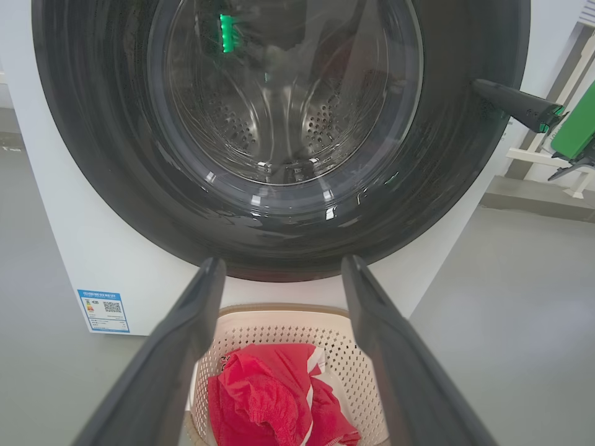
1. Point (519, 349) is how far from the camera?
69.2 centimeters from the camera.
2. Find the real distance, not the image one, between point (465, 297) and point (95, 147).
Estimated: 88.3 centimeters.
3. what is distance of point (95, 147) to the camera
It's 29.8 centimeters away.
4. How much distance separates the camera from point (483, 239)?
The camera is 111.5 centimeters from point (483, 239).
